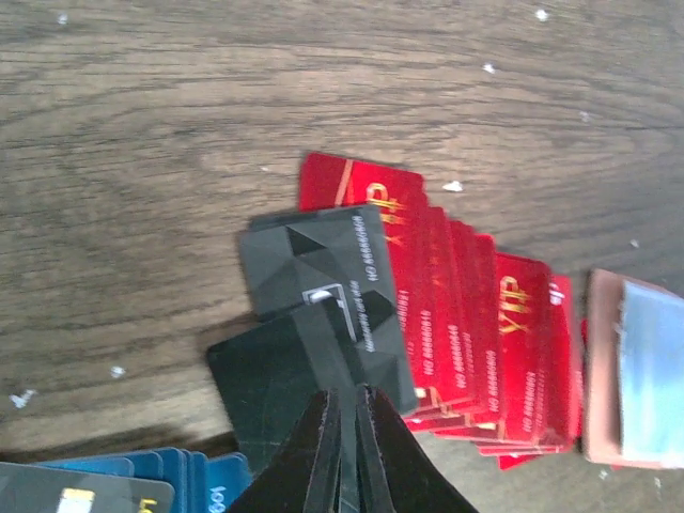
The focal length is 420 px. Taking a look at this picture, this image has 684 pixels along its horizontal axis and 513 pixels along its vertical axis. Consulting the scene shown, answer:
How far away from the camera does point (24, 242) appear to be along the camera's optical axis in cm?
13.5

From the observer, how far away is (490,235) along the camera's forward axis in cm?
20.2

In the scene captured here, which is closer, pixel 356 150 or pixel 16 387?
pixel 16 387

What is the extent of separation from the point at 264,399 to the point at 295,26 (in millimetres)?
157

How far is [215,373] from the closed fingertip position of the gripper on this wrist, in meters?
0.072

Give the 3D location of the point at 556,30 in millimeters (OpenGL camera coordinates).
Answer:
(129, 142, -255)

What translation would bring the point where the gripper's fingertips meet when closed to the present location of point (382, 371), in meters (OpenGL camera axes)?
(0.014, -0.010, -0.074)

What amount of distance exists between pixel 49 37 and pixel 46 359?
4.36 inches

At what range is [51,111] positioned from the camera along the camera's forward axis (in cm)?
14.2

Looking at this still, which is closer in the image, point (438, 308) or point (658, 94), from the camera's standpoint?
point (438, 308)

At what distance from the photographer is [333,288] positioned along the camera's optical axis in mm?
167

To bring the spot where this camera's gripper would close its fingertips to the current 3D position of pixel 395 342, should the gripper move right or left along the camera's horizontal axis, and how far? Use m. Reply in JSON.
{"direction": "right", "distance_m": 0.020}

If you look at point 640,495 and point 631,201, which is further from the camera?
point 631,201

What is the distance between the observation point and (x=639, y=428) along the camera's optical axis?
22.4 cm

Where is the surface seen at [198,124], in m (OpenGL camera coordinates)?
(-0.058, 0.053, -0.162)

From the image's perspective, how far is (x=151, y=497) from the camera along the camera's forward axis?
5.17 inches

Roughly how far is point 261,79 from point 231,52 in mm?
15

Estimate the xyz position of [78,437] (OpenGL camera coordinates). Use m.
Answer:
(-0.087, -0.058, -0.135)

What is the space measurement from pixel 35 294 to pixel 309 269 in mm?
92

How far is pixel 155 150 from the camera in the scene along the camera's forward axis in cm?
15.5

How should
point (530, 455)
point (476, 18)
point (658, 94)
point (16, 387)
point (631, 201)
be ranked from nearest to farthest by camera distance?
point (16, 387) → point (530, 455) → point (476, 18) → point (631, 201) → point (658, 94)

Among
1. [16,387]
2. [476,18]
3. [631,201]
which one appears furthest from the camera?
[631,201]

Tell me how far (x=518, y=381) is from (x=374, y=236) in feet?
0.328

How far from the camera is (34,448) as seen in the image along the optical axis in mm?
130

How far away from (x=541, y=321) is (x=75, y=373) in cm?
20.0

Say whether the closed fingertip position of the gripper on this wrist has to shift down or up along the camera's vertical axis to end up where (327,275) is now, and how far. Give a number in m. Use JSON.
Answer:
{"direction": "up", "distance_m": 0.029}

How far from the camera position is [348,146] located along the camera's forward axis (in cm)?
18.7
